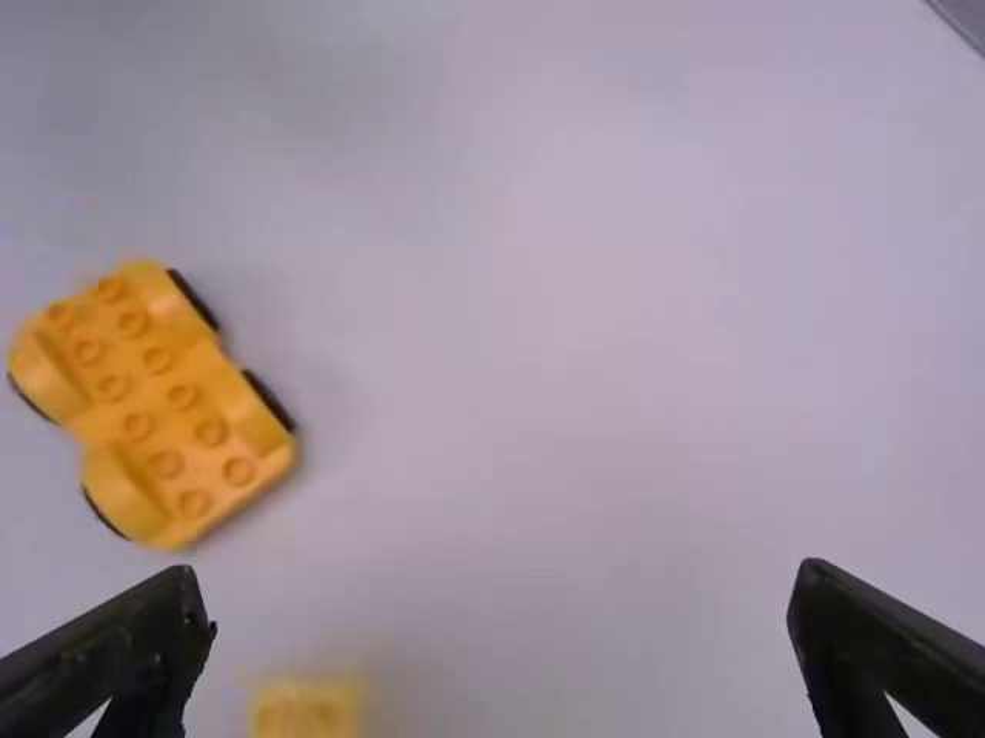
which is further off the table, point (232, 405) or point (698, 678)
point (232, 405)

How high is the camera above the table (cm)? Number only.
22.0

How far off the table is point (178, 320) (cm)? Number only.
2.5

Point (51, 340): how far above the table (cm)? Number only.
2.7

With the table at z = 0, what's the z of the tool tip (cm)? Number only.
11.9

